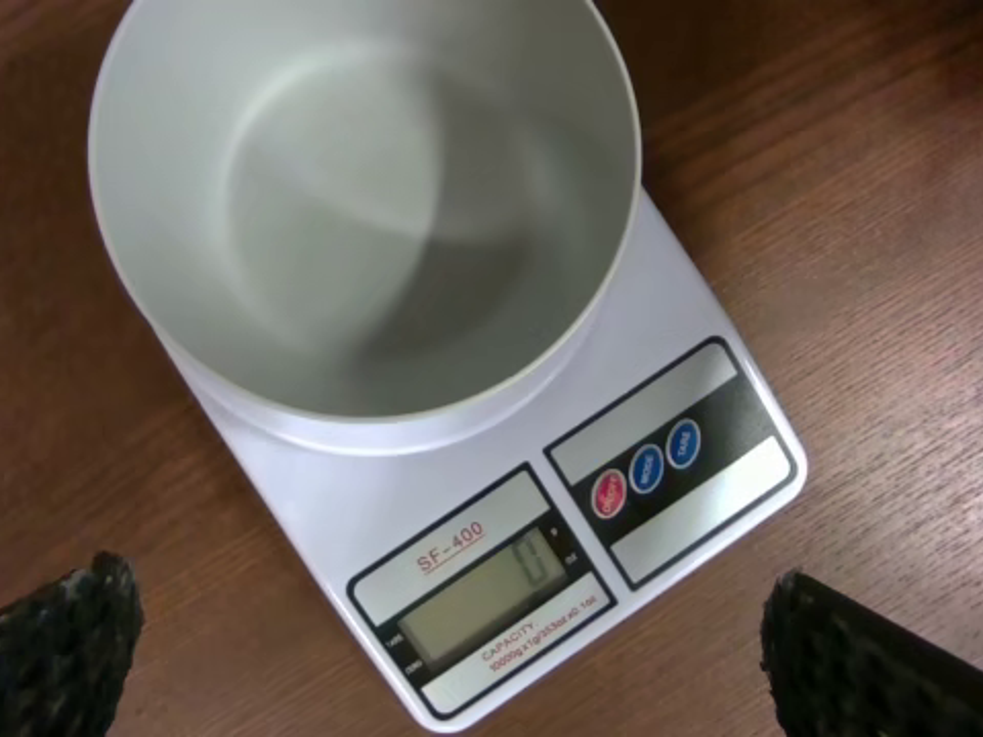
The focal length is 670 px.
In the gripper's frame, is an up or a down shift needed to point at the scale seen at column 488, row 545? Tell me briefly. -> Shift down.
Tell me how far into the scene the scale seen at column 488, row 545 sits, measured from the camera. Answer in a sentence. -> In camera coordinates, the scale seen at column 488, row 545 has a depth of 0.206 m.
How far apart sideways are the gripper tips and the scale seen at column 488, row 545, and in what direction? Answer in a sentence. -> The left/right gap between the gripper fingers and the scale seen at column 488, row 545 measures 0.008 m right.
